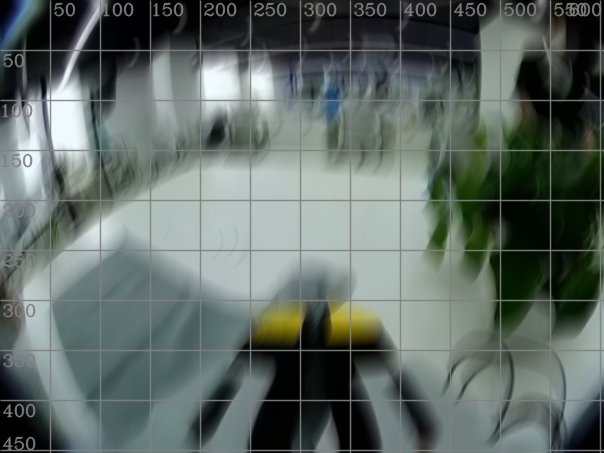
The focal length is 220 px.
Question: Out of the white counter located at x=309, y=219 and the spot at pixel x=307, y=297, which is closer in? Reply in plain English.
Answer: Comparing the white counter located at x=309, y=219 and the spot at pixel x=307, y=297, the smaller distance from the camera belongs to the spot at pixel x=307, y=297.

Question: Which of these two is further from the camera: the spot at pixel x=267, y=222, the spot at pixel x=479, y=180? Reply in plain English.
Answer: Between the spot at pixel x=267, y=222 and the spot at pixel x=479, y=180, the object deeper in the scene is the spot at pixel x=267, y=222.

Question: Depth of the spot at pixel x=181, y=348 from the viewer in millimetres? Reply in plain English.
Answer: The spot at pixel x=181, y=348 sits 250 mm from the camera.

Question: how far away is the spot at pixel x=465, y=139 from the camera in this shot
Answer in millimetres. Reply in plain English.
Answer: Along the camera's viewing axis, the spot at pixel x=465, y=139 is 1743 mm out.

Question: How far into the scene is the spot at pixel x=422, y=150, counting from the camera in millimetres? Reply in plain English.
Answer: Seen from the camera, the spot at pixel x=422, y=150 lies at a depth of 2072 mm.

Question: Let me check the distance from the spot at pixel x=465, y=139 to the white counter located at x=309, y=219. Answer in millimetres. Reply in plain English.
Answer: Between the spot at pixel x=465, y=139 and the white counter located at x=309, y=219, the distance is 2275 mm.

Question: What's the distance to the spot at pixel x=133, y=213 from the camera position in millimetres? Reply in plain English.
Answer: The spot at pixel x=133, y=213 has a depth from the camera of 612 mm.

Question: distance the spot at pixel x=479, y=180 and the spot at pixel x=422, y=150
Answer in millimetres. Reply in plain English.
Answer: Taking depth into account, the spot at pixel x=479, y=180 and the spot at pixel x=422, y=150 are 2261 mm apart.

